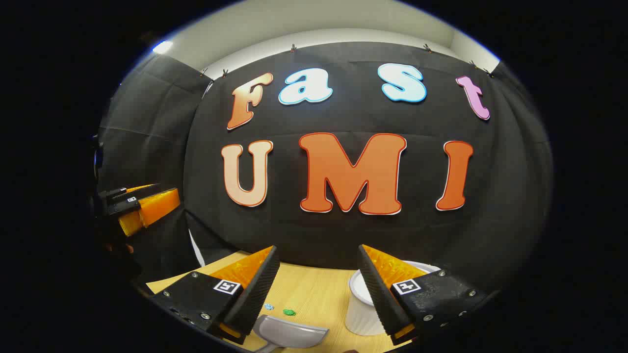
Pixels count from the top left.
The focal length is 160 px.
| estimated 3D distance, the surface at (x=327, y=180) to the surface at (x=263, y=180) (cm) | 26.8 |
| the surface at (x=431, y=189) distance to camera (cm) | 46.4 |
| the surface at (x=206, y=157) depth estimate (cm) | 71.8 |
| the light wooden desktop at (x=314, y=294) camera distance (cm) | 47.1 |
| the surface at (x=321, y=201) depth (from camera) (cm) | 57.3 |
